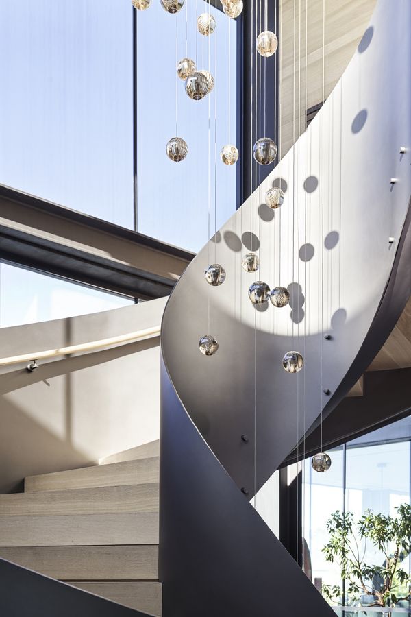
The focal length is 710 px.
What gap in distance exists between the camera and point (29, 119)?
5328 millimetres

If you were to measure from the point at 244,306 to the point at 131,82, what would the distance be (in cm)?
290

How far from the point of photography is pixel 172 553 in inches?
103

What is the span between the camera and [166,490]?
2711 mm

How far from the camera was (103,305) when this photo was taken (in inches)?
222

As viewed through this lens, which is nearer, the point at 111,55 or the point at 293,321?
the point at 293,321

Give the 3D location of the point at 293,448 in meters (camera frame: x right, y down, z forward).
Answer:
(0.47, 0.75, 3.79)

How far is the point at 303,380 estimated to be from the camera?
12.2ft

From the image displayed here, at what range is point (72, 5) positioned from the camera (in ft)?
18.8

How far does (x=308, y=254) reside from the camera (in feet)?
12.5

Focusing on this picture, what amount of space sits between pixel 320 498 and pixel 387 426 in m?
0.89

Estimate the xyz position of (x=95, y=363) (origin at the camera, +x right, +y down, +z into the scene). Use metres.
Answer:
(-0.73, 0.37, 4.70)

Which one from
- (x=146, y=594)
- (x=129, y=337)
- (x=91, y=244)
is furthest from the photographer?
(x=91, y=244)

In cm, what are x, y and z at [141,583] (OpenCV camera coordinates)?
(-24, 102, 263)

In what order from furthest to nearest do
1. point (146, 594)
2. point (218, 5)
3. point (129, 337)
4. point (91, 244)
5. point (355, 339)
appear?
point (218, 5) > point (91, 244) > point (129, 337) > point (355, 339) > point (146, 594)

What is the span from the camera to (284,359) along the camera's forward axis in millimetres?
3109

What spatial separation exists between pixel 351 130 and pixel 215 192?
2917mm

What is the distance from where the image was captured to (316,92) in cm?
659

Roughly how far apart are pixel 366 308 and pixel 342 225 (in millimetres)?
481

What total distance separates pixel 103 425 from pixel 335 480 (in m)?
2.27

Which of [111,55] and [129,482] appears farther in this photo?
[111,55]

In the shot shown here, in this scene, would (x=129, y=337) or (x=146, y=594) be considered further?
(x=129, y=337)

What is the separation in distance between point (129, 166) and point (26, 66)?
1.12m
